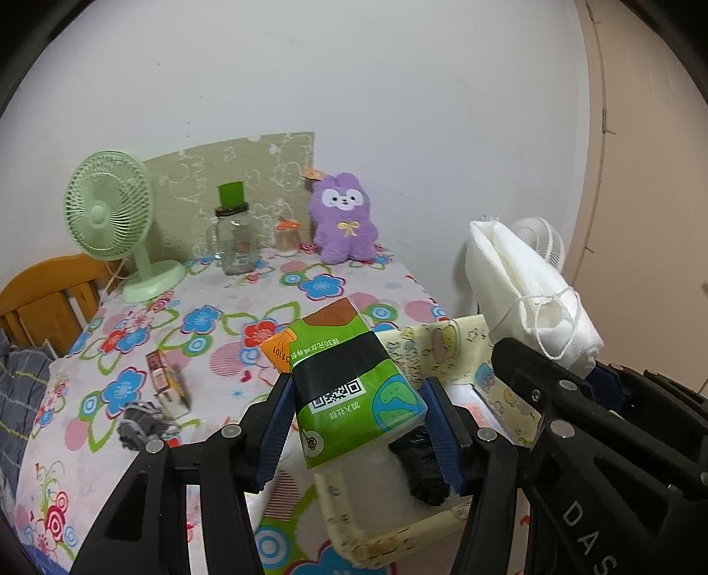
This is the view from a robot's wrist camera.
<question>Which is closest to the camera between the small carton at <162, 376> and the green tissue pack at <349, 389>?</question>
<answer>the green tissue pack</answer>
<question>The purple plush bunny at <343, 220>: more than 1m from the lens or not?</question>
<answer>no</answer>
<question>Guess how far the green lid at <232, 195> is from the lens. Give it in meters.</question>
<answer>0.445m</answer>
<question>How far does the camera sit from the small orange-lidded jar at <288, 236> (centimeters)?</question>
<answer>56.1cm</answer>
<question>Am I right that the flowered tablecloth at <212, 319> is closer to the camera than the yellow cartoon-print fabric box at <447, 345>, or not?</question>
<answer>no</answer>
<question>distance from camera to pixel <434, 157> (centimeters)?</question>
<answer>62.0cm</answer>
